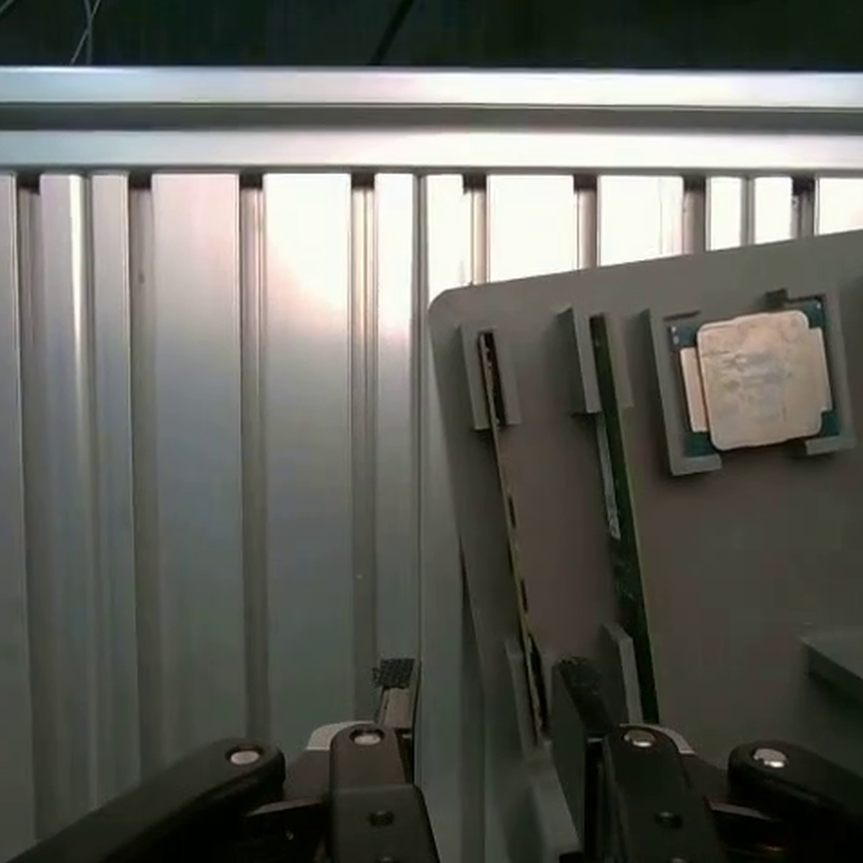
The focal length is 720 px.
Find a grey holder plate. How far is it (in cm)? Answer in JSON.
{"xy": [777, 547], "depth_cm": 25.3}
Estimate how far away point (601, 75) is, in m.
0.253
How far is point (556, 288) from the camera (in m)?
0.249
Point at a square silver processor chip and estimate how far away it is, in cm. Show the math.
Pixel: (764, 388)
Edge pixels: (686, 390), (826, 370)
Apparent span = √((826 − 686)² + (390 − 370)²) = 141 px
Actual span ≈ 4.8 cm
Distance = focal length × actual span / apparent span = 720 × 4.8 / 141 = 24.5 cm
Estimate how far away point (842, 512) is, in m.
0.253
